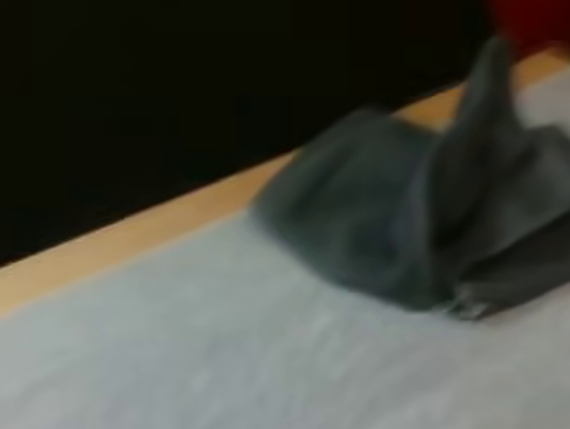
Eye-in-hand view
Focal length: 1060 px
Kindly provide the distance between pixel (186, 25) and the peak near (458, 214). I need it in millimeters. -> 285
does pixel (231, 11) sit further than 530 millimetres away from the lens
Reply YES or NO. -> YES.
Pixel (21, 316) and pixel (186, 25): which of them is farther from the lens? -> pixel (186, 25)
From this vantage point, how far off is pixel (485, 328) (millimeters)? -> 616
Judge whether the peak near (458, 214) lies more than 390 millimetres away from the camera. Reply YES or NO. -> YES.
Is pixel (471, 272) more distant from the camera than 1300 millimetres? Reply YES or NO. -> NO.
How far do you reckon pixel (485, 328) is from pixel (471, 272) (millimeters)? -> 47
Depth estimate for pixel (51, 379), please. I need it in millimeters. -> 592
